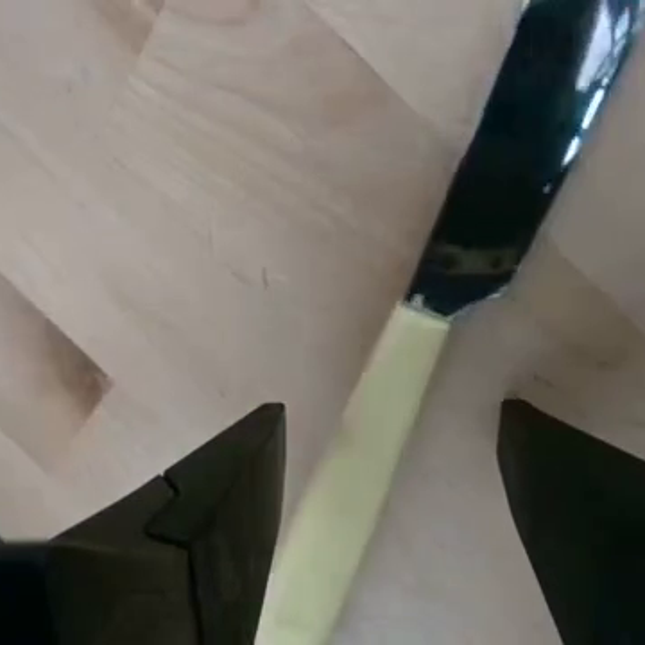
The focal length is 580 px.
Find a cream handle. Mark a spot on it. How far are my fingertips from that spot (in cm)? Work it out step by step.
Where the fingertips would meet: pixel (390, 426), depth ≈ 10.9 cm
Cream handle: pixel (341, 504), depth ≈ 12.1 cm
Forward = object depth - fingertip depth = 12.1 - 10.9 = 1.2 cm
Right of the fingertips ≈ -0.9 cm
Down from the fingertips ≈ 1.8 cm
Total distance = √(forward² + right² + down²) = √(1.2² + (-0.9)² + 1.8²) = 2.3 cm
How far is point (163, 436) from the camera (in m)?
0.134
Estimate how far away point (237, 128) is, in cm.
9.7
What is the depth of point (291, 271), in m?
0.105
